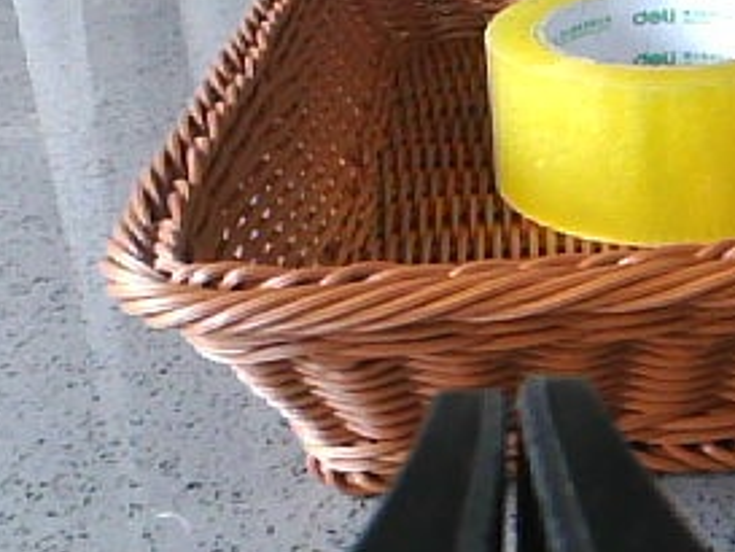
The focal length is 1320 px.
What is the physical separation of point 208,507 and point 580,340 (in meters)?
0.103

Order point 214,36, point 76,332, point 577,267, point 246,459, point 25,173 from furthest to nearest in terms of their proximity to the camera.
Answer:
point 214,36
point 25,173
point 76,332
point 246,459
point 577,267

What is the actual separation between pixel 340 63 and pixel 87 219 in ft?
0.328

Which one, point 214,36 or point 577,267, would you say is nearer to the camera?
point 577,267

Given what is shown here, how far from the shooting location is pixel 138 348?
383 millimetres

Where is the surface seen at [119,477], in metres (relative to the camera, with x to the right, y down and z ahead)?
(-0.057, 0.047, 0.331)

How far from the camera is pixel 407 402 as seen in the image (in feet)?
0.932

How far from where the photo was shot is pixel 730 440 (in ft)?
0.948

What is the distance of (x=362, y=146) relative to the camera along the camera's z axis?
44.4 centimetres

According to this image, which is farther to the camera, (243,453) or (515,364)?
(243,453)

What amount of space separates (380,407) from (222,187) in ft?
0.253

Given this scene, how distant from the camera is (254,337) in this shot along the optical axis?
0.865 ft

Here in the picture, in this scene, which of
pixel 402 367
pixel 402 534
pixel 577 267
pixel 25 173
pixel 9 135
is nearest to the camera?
pixel 402 534

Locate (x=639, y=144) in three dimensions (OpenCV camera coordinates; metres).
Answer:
(0.071, -0.034, 0.338)

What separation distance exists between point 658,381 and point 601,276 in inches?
1.43

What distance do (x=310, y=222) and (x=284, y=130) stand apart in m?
0.029

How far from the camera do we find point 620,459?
0.094m

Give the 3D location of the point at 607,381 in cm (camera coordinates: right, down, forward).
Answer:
(5.0, 2.2, 27.6)

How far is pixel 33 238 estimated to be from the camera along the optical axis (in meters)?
0.457

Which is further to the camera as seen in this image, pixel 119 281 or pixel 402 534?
pixel 119 281

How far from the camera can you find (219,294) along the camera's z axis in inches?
10.44

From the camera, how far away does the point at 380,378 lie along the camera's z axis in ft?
0.914
